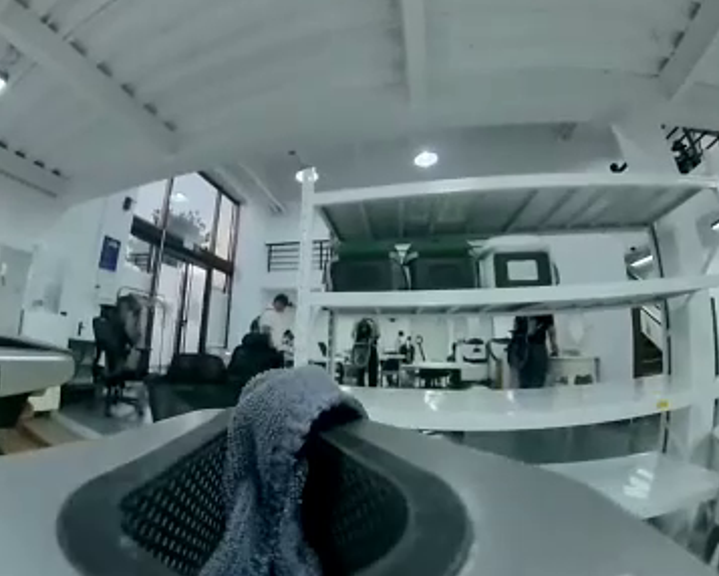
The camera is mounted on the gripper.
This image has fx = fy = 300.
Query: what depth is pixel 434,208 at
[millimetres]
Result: 1363
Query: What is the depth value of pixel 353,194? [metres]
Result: 1.241
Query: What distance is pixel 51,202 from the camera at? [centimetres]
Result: 227.9
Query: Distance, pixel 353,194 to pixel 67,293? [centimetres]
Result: 365.0
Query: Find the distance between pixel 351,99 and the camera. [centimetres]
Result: 191.5
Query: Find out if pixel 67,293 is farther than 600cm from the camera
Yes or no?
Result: no
